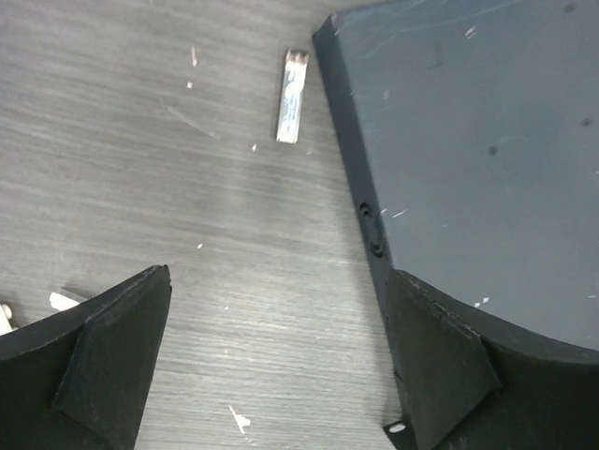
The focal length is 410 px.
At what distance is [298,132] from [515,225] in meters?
0.149

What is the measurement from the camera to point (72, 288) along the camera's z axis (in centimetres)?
24.7

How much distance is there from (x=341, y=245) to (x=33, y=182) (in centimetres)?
19.8

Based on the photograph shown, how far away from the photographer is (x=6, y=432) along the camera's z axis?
61mm

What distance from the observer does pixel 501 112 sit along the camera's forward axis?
24.8 centimetres

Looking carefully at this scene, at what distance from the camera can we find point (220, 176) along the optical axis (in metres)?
0.259

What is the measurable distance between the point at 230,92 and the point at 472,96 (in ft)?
0.480

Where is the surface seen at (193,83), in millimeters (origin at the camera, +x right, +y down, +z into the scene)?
(-67, -88, 250)

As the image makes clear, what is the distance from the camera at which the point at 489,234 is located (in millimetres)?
254

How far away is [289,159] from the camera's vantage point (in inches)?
10.52

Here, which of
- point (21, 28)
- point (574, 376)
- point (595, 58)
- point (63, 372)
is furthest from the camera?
point (595, 58)

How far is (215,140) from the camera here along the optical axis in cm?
25.6

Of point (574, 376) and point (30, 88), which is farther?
point (30, 88)

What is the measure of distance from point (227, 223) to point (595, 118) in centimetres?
24.4

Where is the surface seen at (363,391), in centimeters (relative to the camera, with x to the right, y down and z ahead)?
(4.6, 12.1, 29.5)

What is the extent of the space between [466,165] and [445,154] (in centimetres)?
1.5

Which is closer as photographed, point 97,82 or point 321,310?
point 97,82

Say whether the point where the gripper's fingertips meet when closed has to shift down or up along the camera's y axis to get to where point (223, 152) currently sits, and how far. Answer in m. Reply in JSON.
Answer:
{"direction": "up", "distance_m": 0.065}

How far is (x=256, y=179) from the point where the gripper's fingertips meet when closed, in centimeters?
12.6

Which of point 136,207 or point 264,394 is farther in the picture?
point 264,394

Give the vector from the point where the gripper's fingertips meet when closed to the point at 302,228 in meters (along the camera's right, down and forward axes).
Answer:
(0.010, -0.017, 0.125)

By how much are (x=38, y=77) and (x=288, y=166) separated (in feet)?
0.521

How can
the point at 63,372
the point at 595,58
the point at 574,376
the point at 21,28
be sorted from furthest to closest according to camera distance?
1. the point at 595,58
2. the point at 21,28
3. the point at 63,372
4. the point at 574,376

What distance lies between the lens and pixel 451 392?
0.091 meters

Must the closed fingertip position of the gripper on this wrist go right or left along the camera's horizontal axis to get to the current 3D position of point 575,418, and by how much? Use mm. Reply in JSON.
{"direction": "right", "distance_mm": 47}

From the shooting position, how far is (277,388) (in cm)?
28.1

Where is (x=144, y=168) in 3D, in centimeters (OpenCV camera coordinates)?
(-9.7, -3.5, 24.9)
